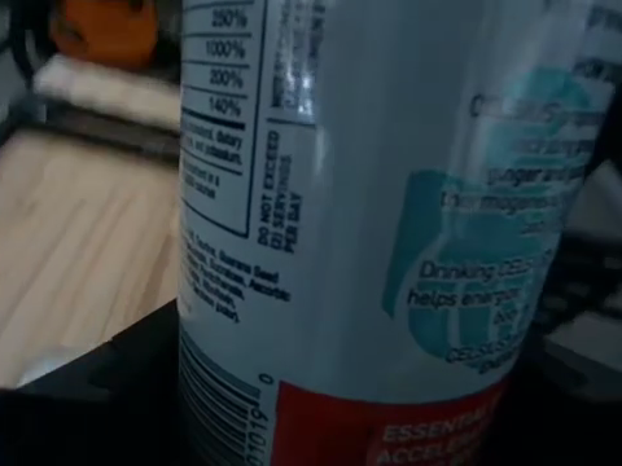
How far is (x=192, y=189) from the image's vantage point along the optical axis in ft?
0.215

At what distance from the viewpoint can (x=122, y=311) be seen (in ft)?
1.425

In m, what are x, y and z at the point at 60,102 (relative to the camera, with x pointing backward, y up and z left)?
(-0.590, 0.193, 0.371)

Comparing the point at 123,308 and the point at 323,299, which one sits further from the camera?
the point at 123,308

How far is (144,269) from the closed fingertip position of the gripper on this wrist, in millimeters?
414

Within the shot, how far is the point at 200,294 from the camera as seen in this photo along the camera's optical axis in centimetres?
6.7

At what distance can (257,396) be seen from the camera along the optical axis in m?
0.063

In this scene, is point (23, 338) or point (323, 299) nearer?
point (323, 299)

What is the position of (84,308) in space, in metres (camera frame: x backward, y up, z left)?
(-0.423, -0.080, 0.239)

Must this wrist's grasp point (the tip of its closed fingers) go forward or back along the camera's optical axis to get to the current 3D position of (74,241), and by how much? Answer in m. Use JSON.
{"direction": "forward", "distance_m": 0.360}

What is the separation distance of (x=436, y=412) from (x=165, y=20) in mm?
2822

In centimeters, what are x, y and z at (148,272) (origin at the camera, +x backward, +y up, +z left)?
(-47.4, -4.6, 19.0)

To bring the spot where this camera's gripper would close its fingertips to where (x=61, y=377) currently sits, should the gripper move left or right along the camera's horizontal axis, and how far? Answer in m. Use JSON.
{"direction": "left", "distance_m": 0.037}

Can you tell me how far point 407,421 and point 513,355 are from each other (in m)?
0.021

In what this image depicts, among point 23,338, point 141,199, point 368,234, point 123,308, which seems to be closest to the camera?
point 368,234

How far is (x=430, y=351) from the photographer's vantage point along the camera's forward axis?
60mm

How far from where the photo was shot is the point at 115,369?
0.201 ft

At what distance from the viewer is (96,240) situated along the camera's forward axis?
1.576 ft

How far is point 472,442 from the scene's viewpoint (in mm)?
68

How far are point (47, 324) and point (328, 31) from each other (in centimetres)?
45.7

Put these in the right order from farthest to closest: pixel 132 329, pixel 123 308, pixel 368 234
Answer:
pixel 123 308 → pixel 132 329 → pixel 368 234

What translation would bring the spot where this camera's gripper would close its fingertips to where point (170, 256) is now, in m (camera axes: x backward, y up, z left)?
(-0.386, -0.009, 0.172)

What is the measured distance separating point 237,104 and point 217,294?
2.8 cm

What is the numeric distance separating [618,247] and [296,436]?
83.3cm

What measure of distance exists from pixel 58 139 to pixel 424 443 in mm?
648

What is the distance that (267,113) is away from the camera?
54 millimetres
